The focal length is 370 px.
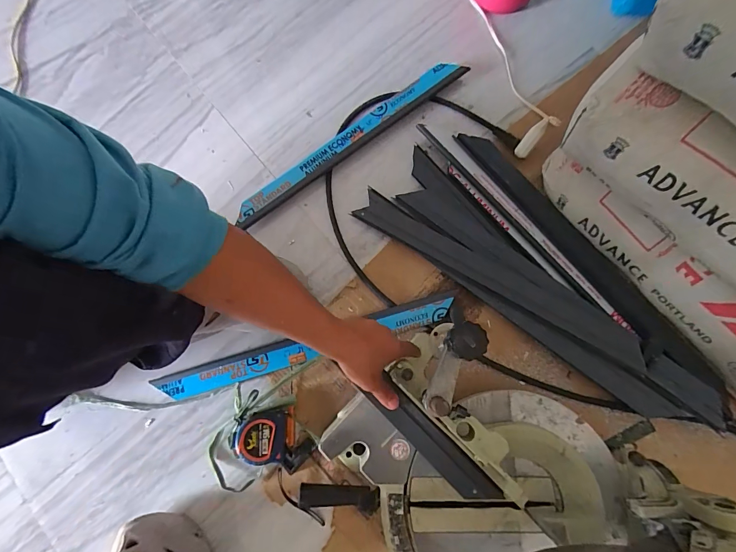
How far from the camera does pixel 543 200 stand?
1.987 feet

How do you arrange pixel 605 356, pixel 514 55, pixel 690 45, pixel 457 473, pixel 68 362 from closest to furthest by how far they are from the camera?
pixel 68 362, pixel 690 45, pixel 457 473, pixel 605 356, pixel 514 55

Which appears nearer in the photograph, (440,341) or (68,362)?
(68,362)

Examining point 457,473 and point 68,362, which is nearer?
point 68,362

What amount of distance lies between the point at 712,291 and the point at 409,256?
16.06 inches

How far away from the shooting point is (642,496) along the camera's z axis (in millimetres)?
431

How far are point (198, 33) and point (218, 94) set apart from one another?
0.464 feet

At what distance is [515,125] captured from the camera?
0.67 meters

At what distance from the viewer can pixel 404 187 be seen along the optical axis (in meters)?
0.63

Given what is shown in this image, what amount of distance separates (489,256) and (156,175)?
46.2 cm

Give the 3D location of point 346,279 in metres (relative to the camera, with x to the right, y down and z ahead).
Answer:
(-0.034, 0.005, 0.604)

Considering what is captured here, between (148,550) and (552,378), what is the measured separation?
1.996 feet

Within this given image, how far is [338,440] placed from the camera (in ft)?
1.61

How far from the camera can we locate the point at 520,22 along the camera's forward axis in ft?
2.34

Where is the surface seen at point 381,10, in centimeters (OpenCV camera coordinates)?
(2.6, -51.9, 72.6)

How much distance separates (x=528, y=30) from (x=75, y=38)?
890 millimetres

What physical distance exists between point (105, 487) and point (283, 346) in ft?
1.11

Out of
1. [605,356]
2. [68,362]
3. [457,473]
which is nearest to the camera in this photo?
[68,362]

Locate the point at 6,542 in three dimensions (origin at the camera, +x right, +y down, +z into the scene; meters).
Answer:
(-0.539, 0.397, 0.553)

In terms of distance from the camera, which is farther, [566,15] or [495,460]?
[566,15]

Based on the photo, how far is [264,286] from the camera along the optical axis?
34.0 cm

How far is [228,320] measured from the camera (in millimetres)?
532

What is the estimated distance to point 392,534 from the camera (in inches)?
18.49
